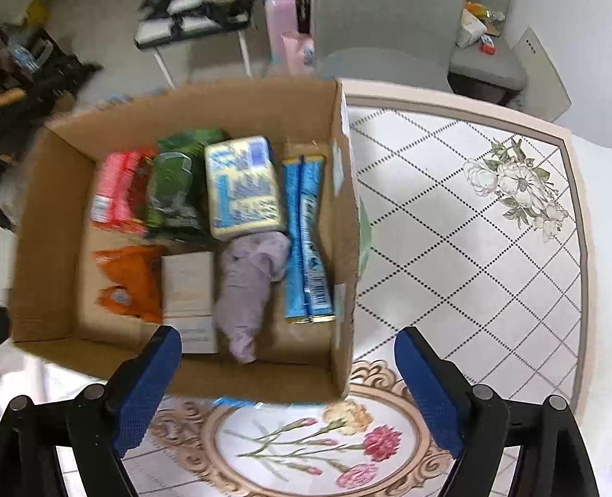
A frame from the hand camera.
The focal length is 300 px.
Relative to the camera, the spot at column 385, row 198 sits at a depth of 32.3 cm.
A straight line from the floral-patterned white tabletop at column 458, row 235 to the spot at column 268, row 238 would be 21.9 cm long.
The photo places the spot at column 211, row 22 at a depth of 75.4 cm.
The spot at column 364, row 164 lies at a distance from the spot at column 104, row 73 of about 184.7 cm.
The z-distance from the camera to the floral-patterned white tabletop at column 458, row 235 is 31.6 cm.
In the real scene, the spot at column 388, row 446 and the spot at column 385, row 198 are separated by 28.5 cm, point to point.
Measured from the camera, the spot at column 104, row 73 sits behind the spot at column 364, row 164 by 92.5 cm.
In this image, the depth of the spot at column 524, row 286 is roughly 30.5 cm.
